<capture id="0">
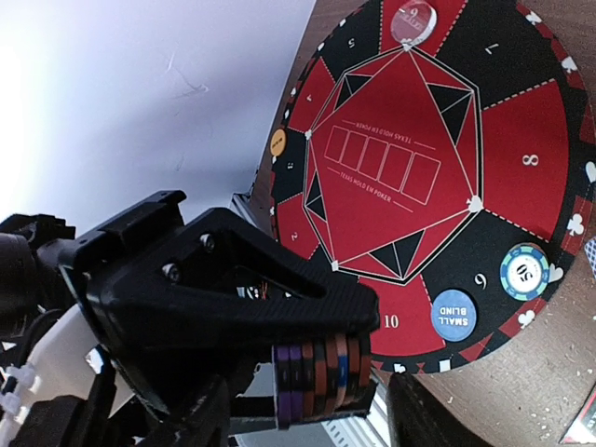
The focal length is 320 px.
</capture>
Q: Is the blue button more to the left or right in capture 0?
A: right
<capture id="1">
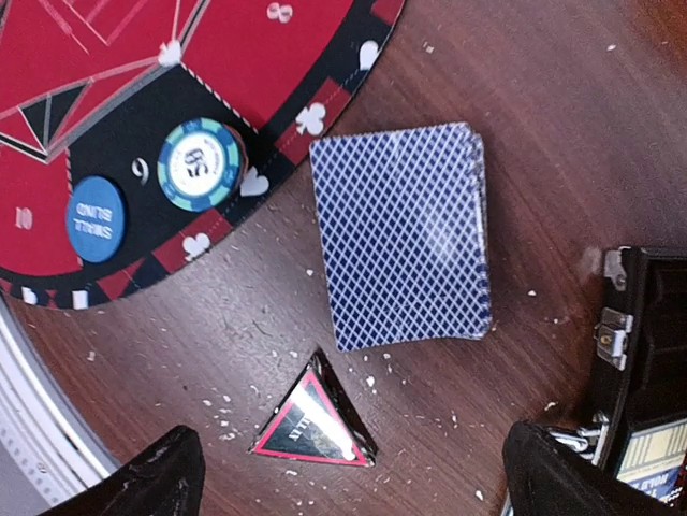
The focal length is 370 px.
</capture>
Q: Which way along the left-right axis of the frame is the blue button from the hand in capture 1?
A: left
